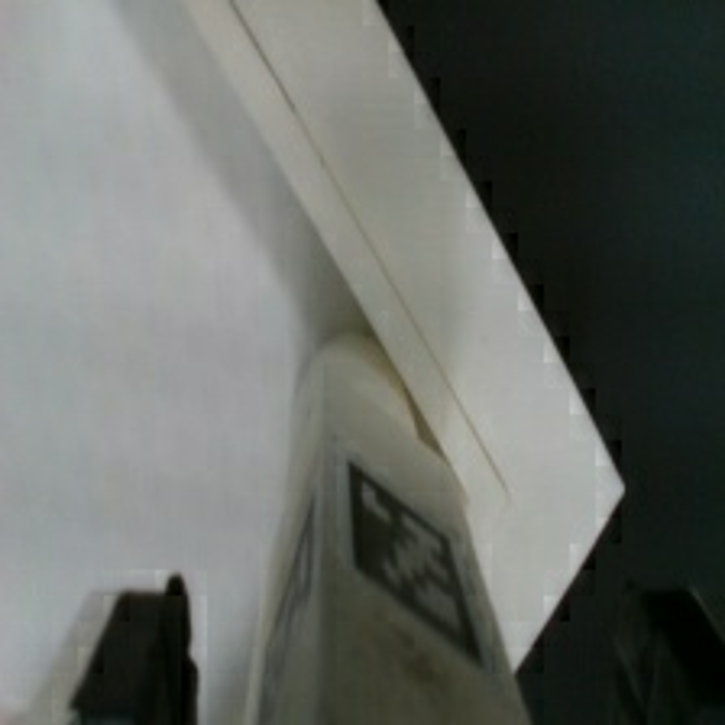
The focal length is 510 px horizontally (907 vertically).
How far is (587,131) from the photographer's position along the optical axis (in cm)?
13.7

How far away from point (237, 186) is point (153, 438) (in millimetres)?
45

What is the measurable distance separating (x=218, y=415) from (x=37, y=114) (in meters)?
0.060

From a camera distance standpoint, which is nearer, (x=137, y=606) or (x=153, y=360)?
(x=137, y=606)

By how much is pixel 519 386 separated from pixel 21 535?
0.435ft

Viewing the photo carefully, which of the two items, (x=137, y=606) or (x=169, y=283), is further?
(x=169, y=283)

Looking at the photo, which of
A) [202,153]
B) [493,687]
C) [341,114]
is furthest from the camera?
[202,153]

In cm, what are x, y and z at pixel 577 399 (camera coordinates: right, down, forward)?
(4.8, 0.6, 11.8)

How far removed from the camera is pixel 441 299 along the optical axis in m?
0.112

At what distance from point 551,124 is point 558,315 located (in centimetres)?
3.0

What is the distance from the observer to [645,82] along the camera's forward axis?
5.37 inches

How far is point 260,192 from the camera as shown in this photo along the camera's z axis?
13.0 cm

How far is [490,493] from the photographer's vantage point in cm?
12.0

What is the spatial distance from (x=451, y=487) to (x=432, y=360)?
16 millimetres

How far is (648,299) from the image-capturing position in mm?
145

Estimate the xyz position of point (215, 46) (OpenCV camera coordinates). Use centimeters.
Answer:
(-3.0, -3.4, 10.1)

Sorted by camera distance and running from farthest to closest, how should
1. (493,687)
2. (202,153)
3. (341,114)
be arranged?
(202,153) → (341,114) → (493,687)

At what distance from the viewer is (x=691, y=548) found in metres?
0.158

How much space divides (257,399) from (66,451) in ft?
0.167

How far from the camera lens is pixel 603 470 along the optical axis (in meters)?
0.122

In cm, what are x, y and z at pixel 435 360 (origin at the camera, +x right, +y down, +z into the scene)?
(1.5, 0.1, 11.4)

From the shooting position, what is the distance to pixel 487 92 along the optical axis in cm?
13.4

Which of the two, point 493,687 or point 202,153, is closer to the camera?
point 493,687
